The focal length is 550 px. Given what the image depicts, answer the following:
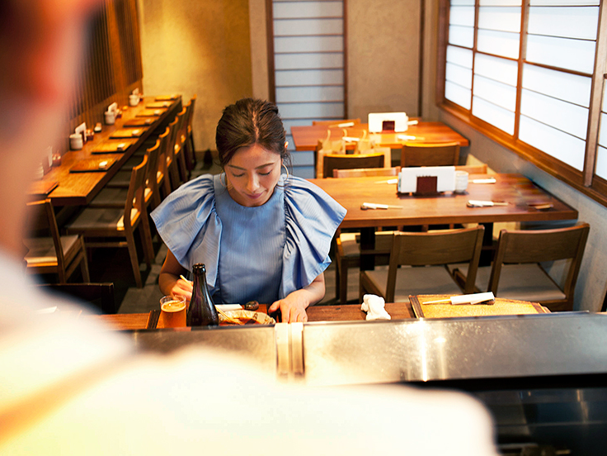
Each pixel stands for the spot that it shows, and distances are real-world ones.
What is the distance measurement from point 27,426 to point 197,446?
0.19m

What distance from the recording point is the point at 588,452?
2.26ft

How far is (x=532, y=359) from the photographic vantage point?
0.67 m

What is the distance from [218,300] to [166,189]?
3.75m

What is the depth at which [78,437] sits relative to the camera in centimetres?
60

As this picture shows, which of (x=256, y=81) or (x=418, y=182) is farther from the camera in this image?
(x=256, y=81)

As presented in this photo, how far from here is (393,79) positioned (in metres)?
6.51

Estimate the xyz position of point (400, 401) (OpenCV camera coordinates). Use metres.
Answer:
(0.12, 0.21, 0.66)

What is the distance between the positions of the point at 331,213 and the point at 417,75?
516cm

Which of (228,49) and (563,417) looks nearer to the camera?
(563,417)

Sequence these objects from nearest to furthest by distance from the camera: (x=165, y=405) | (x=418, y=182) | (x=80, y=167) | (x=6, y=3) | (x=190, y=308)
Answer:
(x=6, y=3), (x=165, y=405), (x=190, y=308), (x=418, y=182), (x=80, y=167)

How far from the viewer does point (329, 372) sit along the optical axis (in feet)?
2.18

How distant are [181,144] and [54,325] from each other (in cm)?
594

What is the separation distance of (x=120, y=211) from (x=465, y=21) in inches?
144

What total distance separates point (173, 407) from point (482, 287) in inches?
101

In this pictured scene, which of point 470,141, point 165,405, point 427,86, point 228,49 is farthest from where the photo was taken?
point 228,49

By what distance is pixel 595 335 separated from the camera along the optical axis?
71 centimetres

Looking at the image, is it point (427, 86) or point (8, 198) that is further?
point (427, 86)

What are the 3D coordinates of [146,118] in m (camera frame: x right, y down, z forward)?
(-1.78, -1.24, 6.13)

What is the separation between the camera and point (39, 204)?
2.97m

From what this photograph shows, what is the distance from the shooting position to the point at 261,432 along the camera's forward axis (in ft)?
2.05

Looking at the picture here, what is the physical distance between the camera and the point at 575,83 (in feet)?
10.5

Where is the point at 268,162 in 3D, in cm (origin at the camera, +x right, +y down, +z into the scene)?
(-10, -19, 156)
